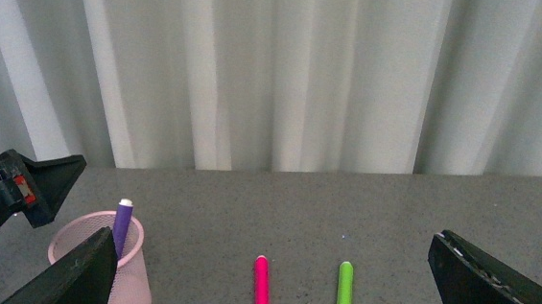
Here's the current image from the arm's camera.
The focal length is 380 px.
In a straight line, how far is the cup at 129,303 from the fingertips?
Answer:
31.8 cm
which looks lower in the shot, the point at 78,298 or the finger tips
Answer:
The point at 78,298
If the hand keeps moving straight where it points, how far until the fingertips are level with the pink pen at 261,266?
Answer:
25.0 cm
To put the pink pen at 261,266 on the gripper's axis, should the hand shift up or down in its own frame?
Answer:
Down
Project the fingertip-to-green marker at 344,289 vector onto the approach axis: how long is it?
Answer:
21.3 cm
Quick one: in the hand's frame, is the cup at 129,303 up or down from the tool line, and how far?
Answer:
Down: 24.2 cm
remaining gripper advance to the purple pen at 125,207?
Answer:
16.8 cm
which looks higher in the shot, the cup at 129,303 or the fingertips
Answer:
The fingertips
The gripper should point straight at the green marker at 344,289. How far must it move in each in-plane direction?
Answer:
Right: 11.2 cm; down: 26.8 cm
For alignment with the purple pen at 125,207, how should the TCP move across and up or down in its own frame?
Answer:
Left: 9.7 cm; down: 12.0 cm
